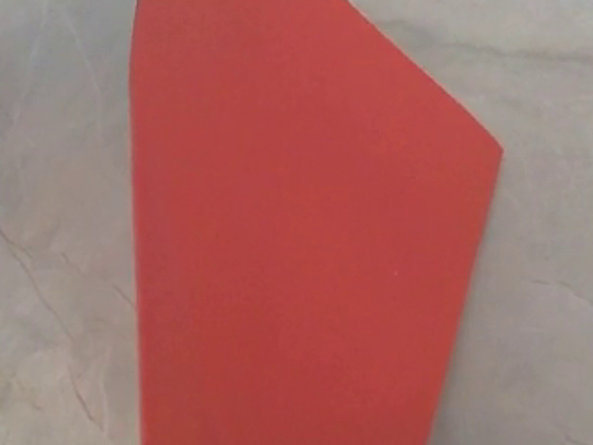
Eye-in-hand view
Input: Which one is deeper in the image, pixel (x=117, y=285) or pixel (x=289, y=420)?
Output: Pixel (x=117, y=285).
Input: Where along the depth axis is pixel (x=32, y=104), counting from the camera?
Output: 8 inches.
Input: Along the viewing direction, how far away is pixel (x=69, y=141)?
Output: 8 inches.
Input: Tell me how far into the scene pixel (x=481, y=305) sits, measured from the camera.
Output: 6 inches.
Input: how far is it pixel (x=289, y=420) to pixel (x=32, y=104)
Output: 5 inches.
